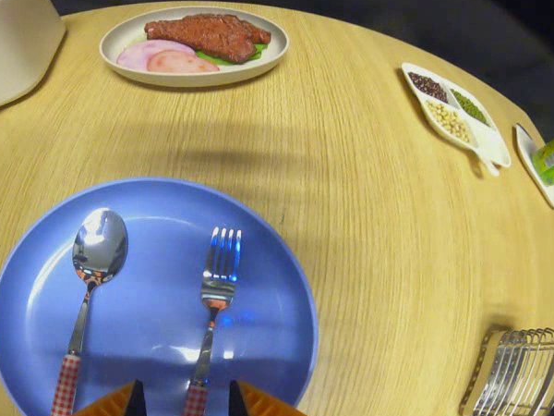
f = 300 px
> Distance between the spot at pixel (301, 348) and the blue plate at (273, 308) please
3.5 centimetres.
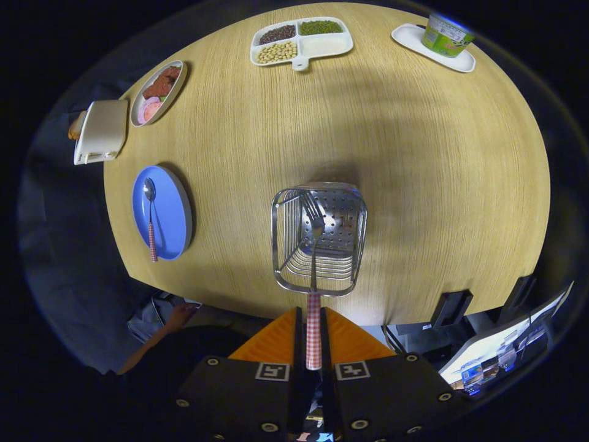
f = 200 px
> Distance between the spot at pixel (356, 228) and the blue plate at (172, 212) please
33.5 centimetres.
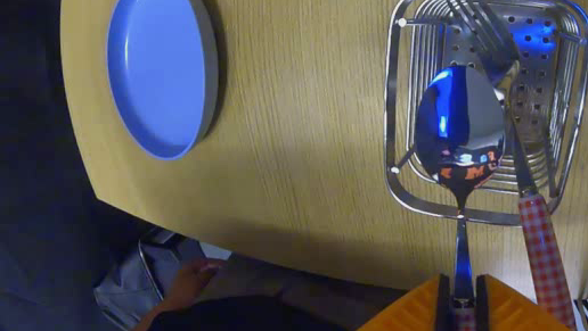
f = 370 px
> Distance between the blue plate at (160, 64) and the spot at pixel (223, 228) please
22.3 centimetres.
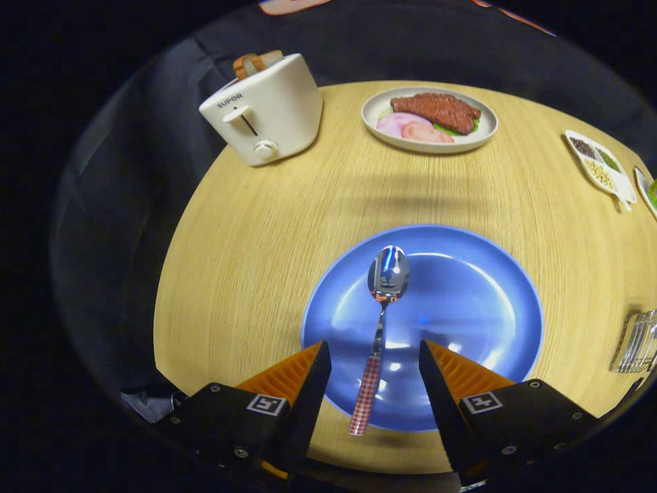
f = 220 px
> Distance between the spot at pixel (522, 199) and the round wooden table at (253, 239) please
34.2 centimetres.
